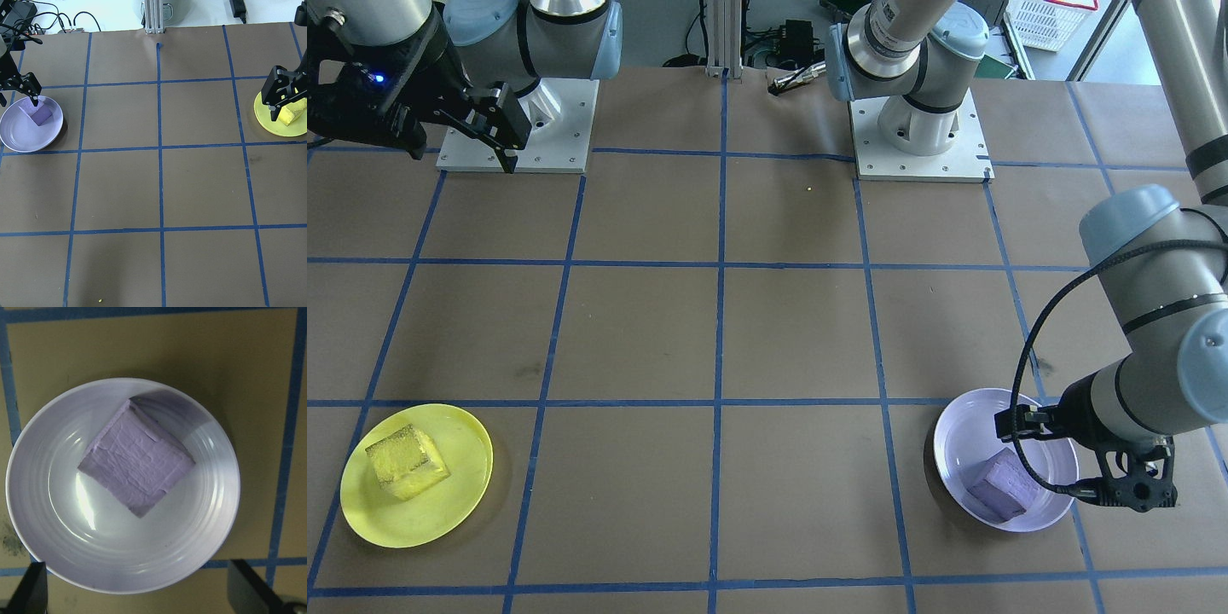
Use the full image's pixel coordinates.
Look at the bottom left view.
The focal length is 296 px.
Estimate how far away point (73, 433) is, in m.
0.255
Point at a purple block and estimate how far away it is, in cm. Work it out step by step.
Location: (136, 460)
Endpoints: (107, 489), (164, 429)
Size in the image = √((164 - 107)² + (489 - 429)²) = 83 px
True size ≈ 6.3 cm
Depth = focal length · true size / size in the image = 296 · 6.3 / 83 = 22.5 cm
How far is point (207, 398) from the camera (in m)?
0.252
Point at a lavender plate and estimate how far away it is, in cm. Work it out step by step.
Location: (47, 498)
Endpoints: (5, 486), (240, 486)
Size in the image = 240 - 5 = 235 px
True size ≈ 19.7 cm
Depth = focal length · true size / size in the image = 296 · 19.7 / 235 = 24.8 cm
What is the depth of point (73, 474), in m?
0.270
